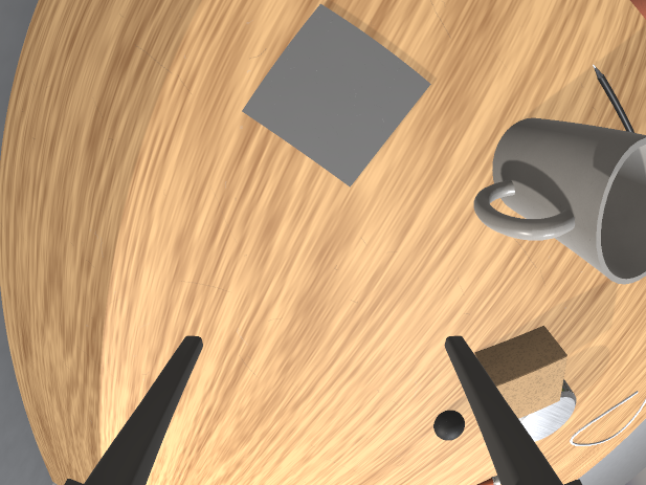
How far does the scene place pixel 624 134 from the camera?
105 millimetres

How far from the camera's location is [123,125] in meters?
0.209

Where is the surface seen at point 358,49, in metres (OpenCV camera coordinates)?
(0.022, -0.120, 0.186)

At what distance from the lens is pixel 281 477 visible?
0.367 m

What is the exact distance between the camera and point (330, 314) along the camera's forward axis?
26.2 centimetres

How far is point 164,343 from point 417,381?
0.240 meters

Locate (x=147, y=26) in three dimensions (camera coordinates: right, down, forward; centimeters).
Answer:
(-12.5, -15.3, 18.2)

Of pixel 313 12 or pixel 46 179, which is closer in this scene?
pixel 313 12

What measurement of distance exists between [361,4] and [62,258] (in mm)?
331

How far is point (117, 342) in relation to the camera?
0.946ft

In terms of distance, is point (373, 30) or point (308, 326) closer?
point (373, 30)

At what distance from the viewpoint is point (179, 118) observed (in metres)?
0.208

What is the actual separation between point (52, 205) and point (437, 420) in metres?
0.421

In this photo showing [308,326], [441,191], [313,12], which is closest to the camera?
[313,12]

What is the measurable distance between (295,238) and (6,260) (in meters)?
0.341

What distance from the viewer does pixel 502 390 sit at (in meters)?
0.232

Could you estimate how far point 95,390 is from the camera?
1.066 feet
